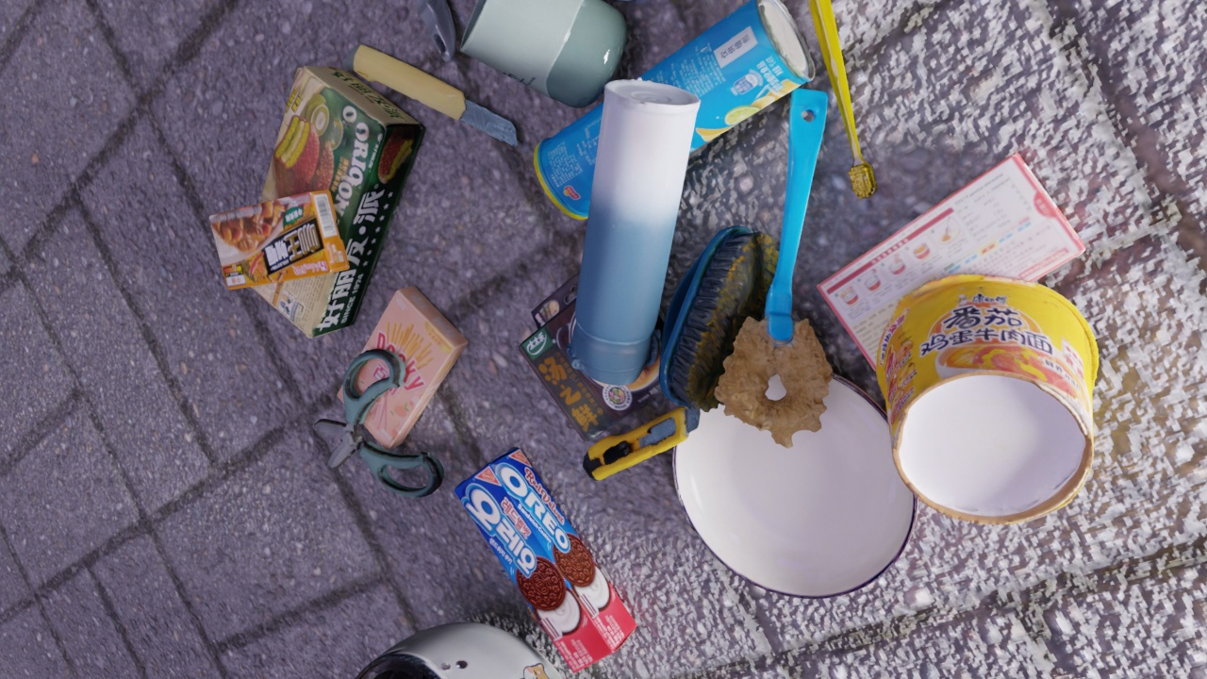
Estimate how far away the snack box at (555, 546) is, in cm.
81.2
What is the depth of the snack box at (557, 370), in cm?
73.5
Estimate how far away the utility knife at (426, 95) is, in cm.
77.7
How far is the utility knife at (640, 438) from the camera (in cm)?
72.6
